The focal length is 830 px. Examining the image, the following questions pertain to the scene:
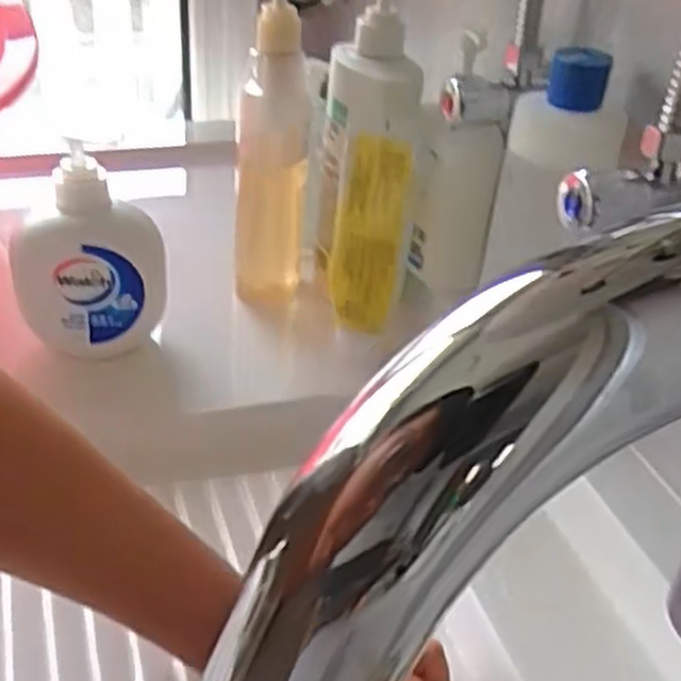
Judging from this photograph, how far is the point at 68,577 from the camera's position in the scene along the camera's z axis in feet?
1.17

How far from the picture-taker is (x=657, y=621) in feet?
1.44

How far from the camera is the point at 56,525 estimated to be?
0.34m

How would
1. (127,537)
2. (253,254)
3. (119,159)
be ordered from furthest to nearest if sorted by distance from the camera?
(119,159) > (253,254) > (127,537)

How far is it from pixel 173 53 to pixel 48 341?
65.9 cm

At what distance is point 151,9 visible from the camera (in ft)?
3.48

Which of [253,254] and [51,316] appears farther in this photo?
[253,254]

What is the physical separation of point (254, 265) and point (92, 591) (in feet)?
1.26

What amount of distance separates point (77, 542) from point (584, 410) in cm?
31.0

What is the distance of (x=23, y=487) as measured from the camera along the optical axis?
0.34m

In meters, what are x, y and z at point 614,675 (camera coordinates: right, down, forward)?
(0.149, 0.182, 0.456)

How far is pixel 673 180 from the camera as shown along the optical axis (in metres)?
0.41

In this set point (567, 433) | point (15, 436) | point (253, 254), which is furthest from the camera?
point (253, 254)

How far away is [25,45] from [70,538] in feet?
1.62

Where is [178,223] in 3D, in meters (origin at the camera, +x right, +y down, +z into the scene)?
(-0.240, -0.172, 1.211)

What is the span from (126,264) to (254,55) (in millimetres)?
178

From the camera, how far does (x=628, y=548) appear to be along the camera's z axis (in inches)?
17.82

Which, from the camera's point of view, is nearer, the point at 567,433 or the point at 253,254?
the point at 567,433

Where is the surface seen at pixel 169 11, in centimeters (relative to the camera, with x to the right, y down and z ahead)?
(-22.3, -42.9, 106.8)

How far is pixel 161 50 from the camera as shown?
1120 millimetres

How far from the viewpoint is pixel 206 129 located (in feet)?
3.22

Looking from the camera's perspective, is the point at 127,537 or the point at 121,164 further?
the point at 121,164

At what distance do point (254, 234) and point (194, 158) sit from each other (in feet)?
0.89
